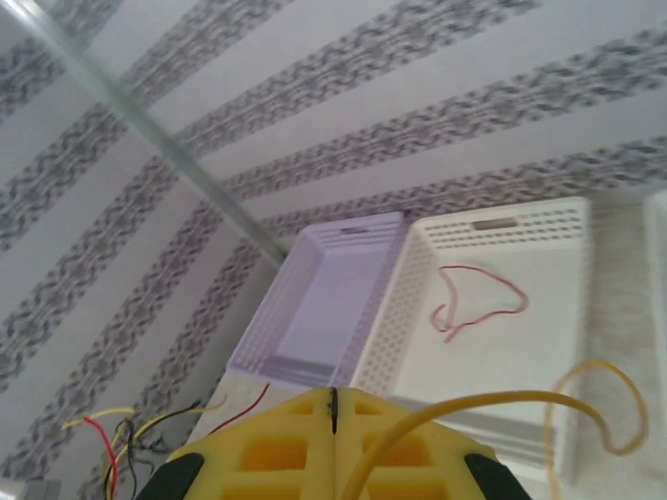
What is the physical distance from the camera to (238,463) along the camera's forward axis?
0.06 meters

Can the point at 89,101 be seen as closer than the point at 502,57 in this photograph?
No

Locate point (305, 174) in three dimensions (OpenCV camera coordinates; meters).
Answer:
(-0.053, -0.152, 0.782)

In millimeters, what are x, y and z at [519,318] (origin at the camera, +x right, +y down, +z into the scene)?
(246, 84, 540)

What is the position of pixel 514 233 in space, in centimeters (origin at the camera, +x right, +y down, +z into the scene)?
(26.0, -3.0, 58.9)

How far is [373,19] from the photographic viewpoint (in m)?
0.49

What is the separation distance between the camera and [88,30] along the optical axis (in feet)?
2.27

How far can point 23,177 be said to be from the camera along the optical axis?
0.68 meters

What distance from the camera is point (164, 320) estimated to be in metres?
0.84

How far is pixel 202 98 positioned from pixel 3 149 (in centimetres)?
32.8

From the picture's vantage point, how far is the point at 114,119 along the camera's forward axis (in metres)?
0.79

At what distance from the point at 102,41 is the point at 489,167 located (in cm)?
67.9

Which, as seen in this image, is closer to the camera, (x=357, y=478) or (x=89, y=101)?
(x=357, y=478)

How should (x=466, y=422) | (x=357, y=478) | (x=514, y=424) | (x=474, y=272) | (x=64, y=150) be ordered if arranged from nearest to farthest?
(x=357, y=478), (x=514, y=424), (x=466, y=422), (x=474, y=272), (x=64, y=150)

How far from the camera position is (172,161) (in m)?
0.86

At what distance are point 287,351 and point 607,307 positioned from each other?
522 mm

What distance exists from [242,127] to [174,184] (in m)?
0.23

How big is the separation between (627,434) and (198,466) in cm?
48.0

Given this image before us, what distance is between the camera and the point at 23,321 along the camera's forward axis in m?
0.67

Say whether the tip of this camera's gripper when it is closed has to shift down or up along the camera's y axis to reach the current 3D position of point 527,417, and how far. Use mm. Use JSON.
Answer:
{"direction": "down", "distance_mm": 148}

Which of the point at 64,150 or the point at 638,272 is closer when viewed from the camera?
the point at 638,272

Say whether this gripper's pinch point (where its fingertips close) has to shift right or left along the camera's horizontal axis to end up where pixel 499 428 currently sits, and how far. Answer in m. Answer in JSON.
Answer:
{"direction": "right", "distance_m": 0.191}

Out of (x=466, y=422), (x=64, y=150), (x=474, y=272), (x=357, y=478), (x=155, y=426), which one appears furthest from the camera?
(x=155, y=426)

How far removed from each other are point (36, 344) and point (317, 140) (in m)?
0.58

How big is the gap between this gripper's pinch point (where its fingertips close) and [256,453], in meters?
0.03

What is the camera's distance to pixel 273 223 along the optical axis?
97.3 centimetres

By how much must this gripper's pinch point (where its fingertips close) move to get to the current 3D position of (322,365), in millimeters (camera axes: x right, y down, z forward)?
(-20, 154, 609)
